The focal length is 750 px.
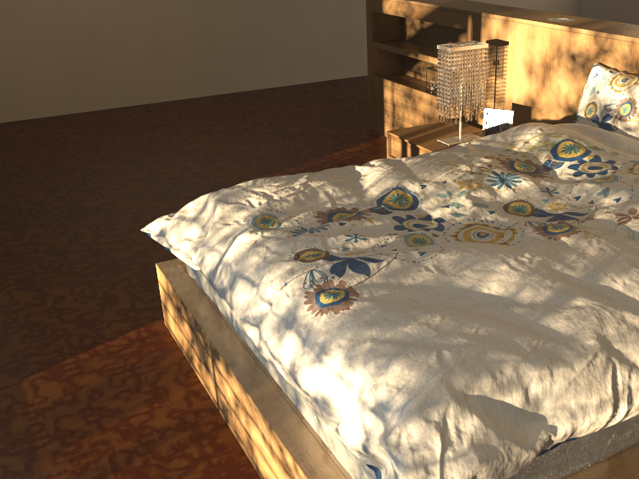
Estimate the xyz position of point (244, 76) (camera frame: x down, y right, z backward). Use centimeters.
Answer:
(-149, -68, -691)

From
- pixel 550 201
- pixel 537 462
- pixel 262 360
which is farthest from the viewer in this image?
pixel 550 201

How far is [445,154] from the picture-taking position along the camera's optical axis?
9.62 ft

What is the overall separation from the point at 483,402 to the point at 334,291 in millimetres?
543

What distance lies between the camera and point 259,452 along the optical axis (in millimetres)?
2130

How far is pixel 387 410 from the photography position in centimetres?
155

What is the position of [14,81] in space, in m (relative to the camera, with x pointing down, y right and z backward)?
(-1.25, -2.39, -6.13)

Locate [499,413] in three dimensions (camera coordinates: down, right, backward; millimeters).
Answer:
(369, 381, -1556)

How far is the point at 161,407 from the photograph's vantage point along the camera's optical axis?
2.53m

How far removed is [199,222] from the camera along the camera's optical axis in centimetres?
261

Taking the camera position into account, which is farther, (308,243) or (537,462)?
(308,243)

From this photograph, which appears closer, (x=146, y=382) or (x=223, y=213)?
(x=223, y=213)

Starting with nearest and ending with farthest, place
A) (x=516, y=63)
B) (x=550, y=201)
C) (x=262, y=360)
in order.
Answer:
(x=262, y=360), (x=550, y=201), (x=516, y=63)

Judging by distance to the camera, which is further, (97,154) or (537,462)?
(97,154)

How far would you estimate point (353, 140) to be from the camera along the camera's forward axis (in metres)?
5.33

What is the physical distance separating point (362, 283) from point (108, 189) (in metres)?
2.96

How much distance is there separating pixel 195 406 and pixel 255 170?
249 cm

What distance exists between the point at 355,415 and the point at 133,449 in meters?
1.00

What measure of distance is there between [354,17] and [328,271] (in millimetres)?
5598

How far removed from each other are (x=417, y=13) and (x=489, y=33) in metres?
0.74

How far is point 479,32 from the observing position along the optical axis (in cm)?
415

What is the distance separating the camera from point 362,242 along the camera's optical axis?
7.28 ft

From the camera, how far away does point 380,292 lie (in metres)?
1.94
